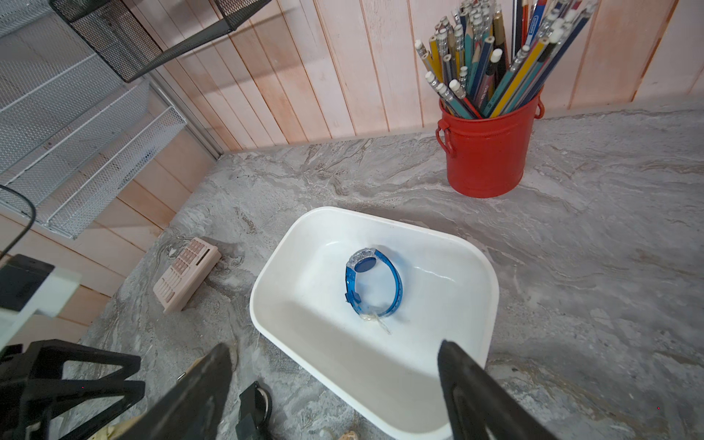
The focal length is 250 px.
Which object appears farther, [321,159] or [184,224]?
[184,224]

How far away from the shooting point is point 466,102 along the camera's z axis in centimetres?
24.5

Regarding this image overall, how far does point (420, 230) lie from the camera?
0.882ft

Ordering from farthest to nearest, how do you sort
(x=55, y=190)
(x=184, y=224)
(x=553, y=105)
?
1. (x=184, y=224)
2. (x=55, y=190)
3. (x=553, y=105)

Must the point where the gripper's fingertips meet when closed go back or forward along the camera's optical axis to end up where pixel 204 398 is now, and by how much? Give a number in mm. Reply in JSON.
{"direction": "back", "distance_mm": 19}

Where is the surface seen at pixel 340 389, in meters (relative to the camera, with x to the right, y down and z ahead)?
(0.003, 0.134, 0.206)

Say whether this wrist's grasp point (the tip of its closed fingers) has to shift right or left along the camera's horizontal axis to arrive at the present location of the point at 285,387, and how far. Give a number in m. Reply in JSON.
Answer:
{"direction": "left", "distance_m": 0.063}

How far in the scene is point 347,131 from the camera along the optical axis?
0.567 meters

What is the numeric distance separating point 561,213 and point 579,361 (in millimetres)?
146

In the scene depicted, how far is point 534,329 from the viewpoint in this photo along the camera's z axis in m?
0.232

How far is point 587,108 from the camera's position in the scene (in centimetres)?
34.2

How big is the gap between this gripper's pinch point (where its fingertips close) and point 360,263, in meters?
0.216

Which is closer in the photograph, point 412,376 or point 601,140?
point 412,376

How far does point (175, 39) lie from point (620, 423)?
0.834 metres

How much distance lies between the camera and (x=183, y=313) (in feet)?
1.431

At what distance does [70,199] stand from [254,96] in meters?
0.416

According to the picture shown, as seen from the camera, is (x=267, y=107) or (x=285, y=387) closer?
(x=285, y=387)

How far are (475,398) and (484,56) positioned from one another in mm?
243

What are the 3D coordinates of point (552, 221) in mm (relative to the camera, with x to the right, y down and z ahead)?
(244, 5, 278)

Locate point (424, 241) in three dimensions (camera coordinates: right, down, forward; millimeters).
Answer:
(98, 26, 277)

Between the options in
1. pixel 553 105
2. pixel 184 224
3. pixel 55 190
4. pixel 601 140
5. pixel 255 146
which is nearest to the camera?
pixel 601 140

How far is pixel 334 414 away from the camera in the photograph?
258 millimetres

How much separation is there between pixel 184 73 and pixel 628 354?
34.47 inches

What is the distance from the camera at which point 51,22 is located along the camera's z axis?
0.455m

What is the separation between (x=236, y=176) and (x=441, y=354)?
657 mm

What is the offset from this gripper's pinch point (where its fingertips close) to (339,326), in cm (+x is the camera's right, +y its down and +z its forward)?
(0.1, 7.6, 21.0)

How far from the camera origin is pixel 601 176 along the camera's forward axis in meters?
0.285
